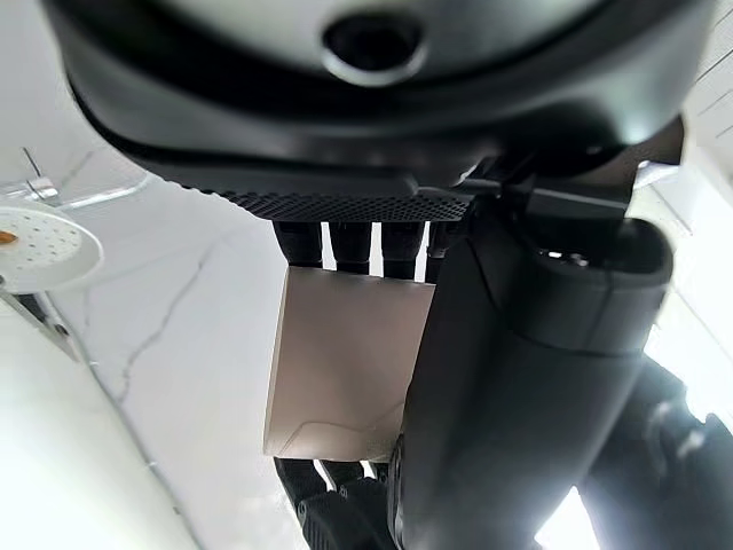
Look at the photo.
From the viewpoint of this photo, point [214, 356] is 696 millimeters away.
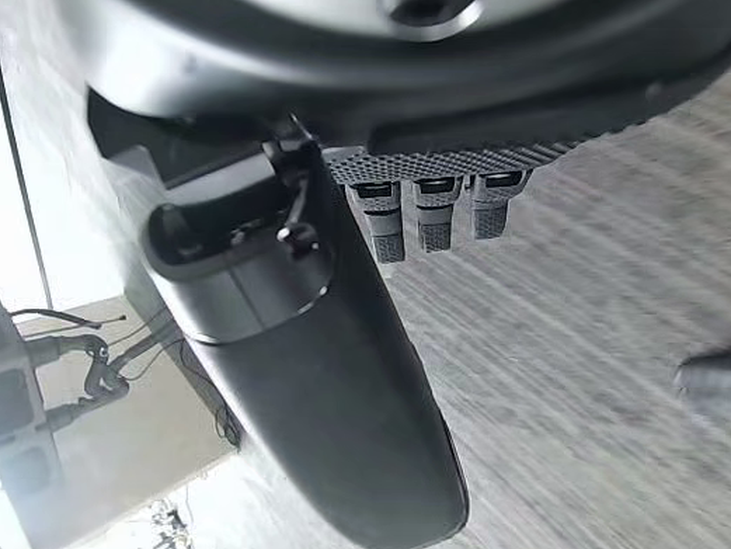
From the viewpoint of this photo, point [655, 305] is 540 millimeters away.
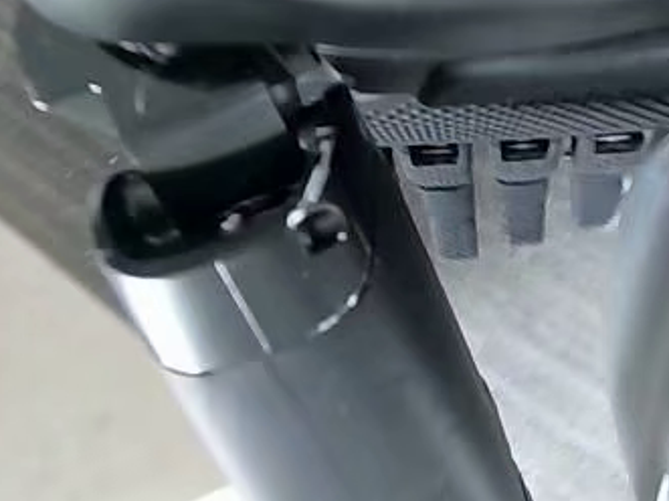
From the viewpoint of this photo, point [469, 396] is 77 millimeters away.
